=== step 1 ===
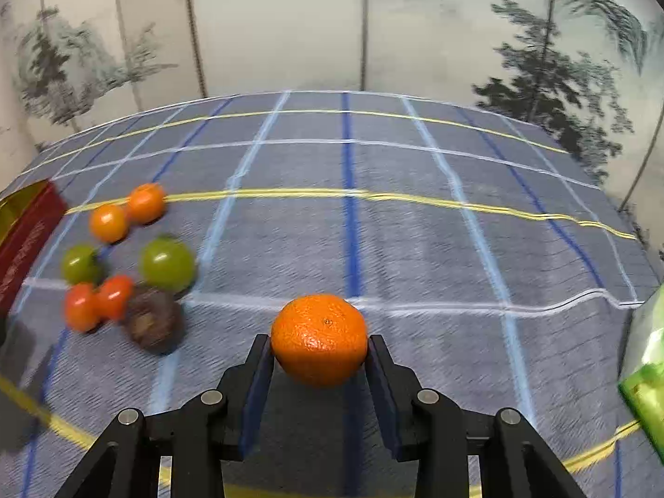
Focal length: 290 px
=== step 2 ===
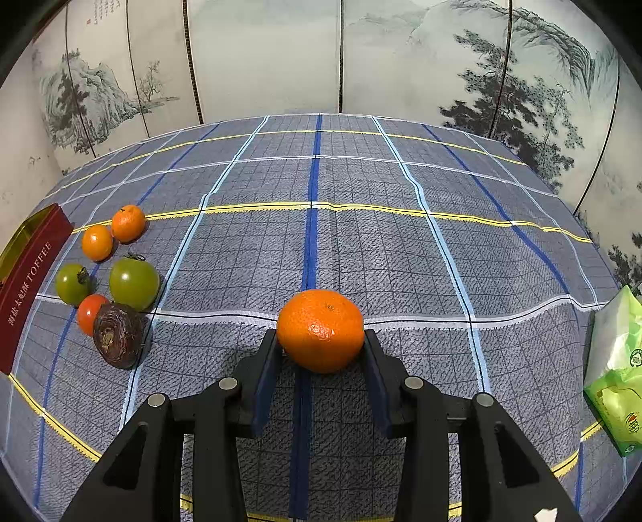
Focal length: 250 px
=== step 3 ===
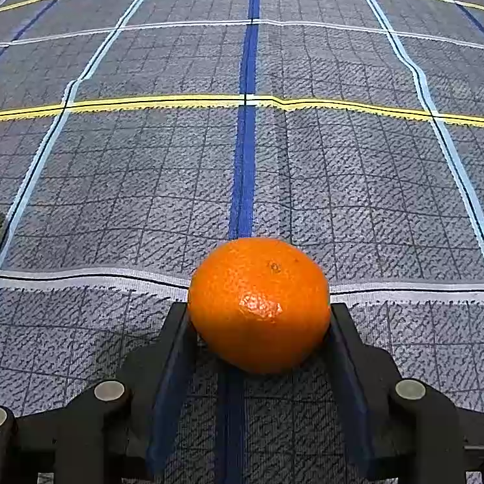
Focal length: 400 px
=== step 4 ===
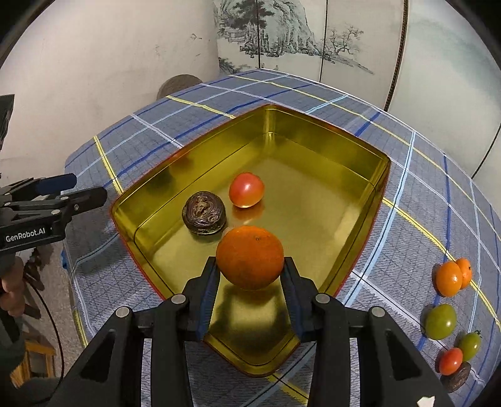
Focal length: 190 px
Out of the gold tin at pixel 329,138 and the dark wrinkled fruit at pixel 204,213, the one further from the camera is the gold tin.
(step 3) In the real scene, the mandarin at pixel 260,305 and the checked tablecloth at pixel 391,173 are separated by 10.1 cm, point to point.
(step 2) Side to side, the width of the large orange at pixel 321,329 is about 3.9 cm.
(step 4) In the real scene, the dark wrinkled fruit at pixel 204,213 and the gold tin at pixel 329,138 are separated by 17.1 cm, point to point.
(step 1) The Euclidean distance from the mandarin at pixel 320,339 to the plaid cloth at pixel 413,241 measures 12.6 cm.
